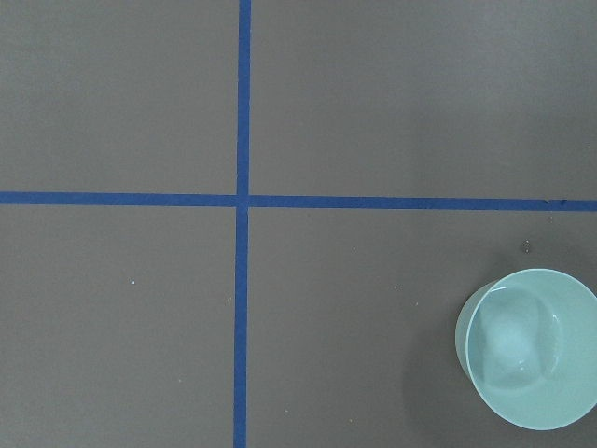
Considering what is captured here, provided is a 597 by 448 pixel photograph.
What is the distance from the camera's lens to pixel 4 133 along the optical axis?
35.3cm

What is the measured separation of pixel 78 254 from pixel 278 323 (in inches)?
6.81

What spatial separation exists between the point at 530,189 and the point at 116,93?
1.213 ft

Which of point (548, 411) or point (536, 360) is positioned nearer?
point (548, 411)

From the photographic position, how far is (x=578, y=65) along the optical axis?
0.40 metres

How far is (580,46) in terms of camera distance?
400 millimetres

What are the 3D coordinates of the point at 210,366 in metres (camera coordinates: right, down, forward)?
(-0.073, 0.116, 0.357)

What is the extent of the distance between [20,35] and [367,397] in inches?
16.54

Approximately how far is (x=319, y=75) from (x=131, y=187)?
0.19 m

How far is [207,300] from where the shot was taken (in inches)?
14.15

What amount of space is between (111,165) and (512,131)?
13.81 inches

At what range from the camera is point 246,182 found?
1.206ft

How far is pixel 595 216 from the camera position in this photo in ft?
1.28

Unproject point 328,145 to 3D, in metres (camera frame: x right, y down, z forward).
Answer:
(0.026, -0.070, 0.375)

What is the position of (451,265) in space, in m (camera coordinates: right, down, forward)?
(0.133, 0.035, 0.378)

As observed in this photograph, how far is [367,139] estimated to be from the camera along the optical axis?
1.240 ft

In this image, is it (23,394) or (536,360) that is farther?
(536,360)

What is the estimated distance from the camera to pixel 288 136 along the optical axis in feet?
1.22

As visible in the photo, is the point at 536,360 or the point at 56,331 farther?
the point at 536,360

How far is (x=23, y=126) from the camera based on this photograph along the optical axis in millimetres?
355

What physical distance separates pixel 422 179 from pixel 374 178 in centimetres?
4.2
